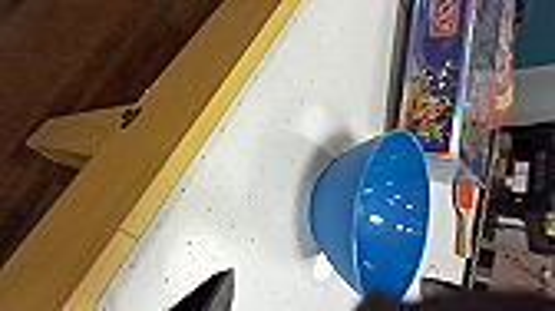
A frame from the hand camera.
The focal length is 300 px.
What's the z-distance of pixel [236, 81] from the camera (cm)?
20.0 centimetres
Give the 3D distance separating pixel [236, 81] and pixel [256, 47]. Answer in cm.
3.1 centimetres
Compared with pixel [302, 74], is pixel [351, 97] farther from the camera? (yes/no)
yes
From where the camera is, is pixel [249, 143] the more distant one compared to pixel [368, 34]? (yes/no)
no
